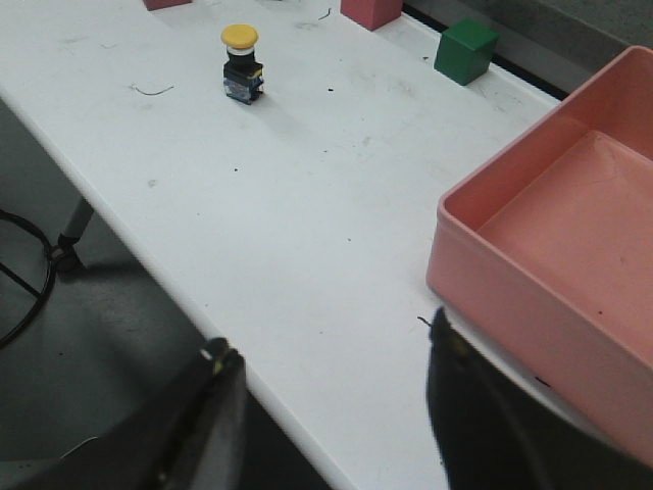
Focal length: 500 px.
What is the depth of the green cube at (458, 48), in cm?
60.4
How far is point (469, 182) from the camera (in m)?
0.376
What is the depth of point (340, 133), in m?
0.546
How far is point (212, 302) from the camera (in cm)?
41.5
